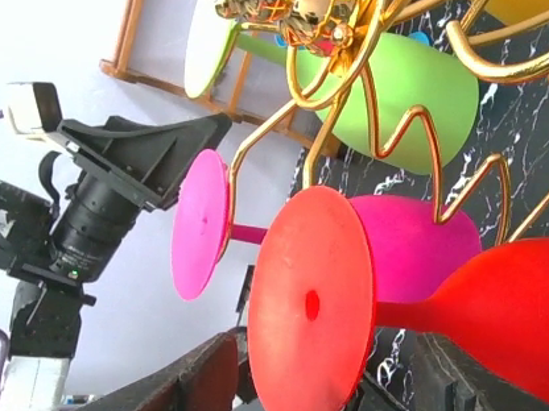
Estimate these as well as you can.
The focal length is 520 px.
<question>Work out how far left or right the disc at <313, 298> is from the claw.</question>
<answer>0.4 centimeters left to line up with the disc at <313, 298>.</answer>
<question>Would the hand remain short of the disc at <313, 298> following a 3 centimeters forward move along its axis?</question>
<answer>No.</answer>
